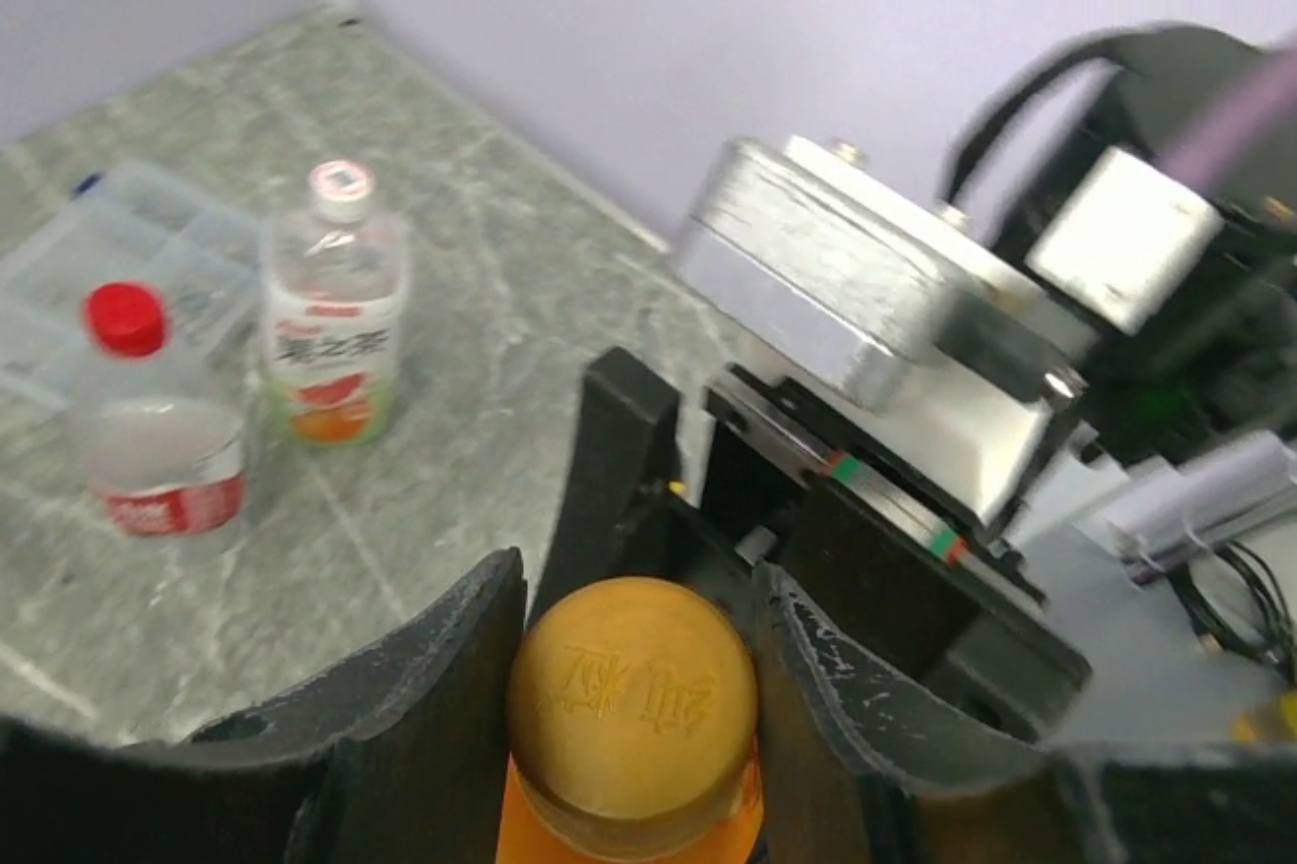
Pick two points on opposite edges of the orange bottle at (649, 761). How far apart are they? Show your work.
Real size ≈ 3.6 cm
Edges: (512, 761), (752, 761)
Apparent size = 752 − 512 = 240 px
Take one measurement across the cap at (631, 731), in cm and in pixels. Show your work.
Real size ≈ 4.3 cm
Edges: (631, 577), (631, 861)
Apparent size = 861 − 577 = 284 px
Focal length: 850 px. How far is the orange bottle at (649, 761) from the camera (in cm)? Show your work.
Distance = focal length × real size ÷ apparent size = 850 × 3.6 ÷ 240 = 12.8 cm
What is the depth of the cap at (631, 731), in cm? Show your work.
Distance = focal length × real size ÷ apparent size = 850 × 4.3 ÷ 284 = 12.9 cm
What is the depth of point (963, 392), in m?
0.149
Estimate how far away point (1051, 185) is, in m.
0.178
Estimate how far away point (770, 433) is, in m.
0.179
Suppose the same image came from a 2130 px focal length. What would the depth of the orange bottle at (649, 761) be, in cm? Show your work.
Distance = focal length × real size ÷ apparent size = 2130 × 3.6 ÷ 240 = 31.9 cm
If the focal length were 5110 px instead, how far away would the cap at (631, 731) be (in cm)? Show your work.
Distance = focal length × real size ÷ apparent size = 5110 × 4.3 ÷ 284 = 77.4 cm
